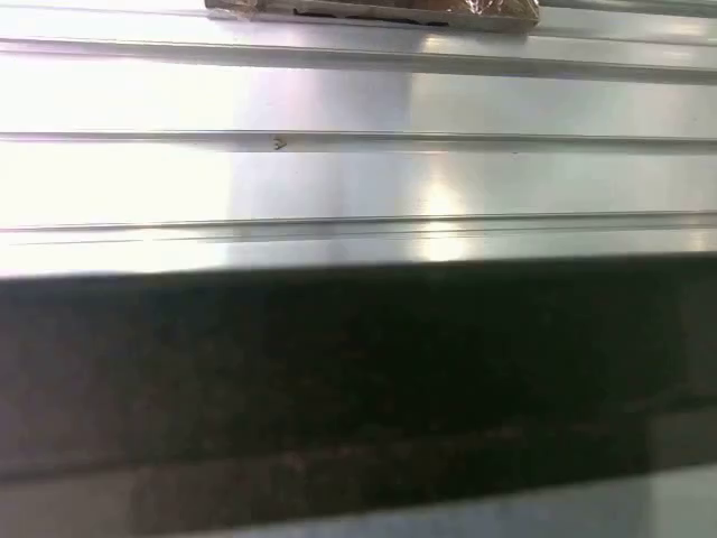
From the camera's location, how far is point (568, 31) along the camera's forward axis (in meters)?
0.219

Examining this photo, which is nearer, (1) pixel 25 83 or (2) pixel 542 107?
(1) pixel 25 83

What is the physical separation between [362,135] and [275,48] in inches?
2.10

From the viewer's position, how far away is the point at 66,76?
0.175m

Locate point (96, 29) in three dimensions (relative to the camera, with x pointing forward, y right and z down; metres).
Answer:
(0.180, -0.106, -0.100)

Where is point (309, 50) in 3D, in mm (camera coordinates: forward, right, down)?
(195, -20, -98)

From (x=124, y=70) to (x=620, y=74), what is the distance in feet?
0.756

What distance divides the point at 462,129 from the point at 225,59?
10.7 centimetres

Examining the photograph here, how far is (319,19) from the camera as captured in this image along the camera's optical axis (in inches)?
7.81

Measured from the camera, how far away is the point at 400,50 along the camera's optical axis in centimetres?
20.2

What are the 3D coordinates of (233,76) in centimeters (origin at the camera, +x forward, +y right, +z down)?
(18.7, -5.2, -8.3)

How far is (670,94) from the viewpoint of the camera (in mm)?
223

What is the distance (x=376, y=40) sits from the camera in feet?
0.659

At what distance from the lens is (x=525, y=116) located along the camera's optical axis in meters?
0.207

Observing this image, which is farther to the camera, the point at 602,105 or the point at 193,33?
the point at 602,105

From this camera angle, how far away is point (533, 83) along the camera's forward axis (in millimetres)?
211

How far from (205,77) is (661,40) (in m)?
0.229

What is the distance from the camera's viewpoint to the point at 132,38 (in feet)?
0.595

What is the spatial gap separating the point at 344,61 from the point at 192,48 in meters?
0.065

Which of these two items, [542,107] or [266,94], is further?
[542,107]

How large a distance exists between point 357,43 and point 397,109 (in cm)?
3.5
